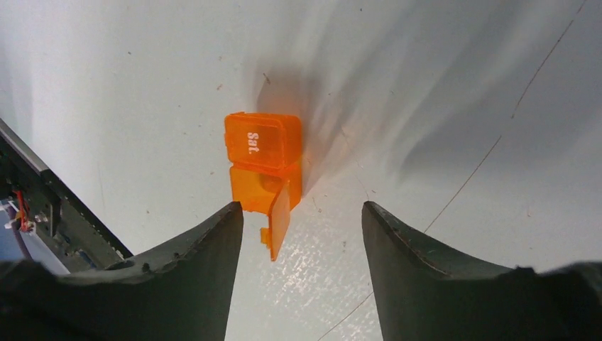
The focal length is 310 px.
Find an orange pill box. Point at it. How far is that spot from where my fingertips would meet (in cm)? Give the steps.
Where the fingertips would meet: pixel (302, 207), depth: about 14.9 cm
Orange pill box: pixel (264, 135), depth: about 16.0 cm
Ahead = object depth - fingertip depth = 16.0 - 14.9 = 1.1 cm
Right of the fingertips: about -2.0 cm
Down from the fingertips: about -3.6 cm
Distance = sqrt(ahead^2 + right^2 + down^2) = sqrt(1.1^2 + (-2.0)^2 + (-3.6)^2) = 4.3 cm
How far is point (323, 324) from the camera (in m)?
0.215
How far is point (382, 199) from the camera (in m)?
0.166
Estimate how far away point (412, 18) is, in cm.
13.3
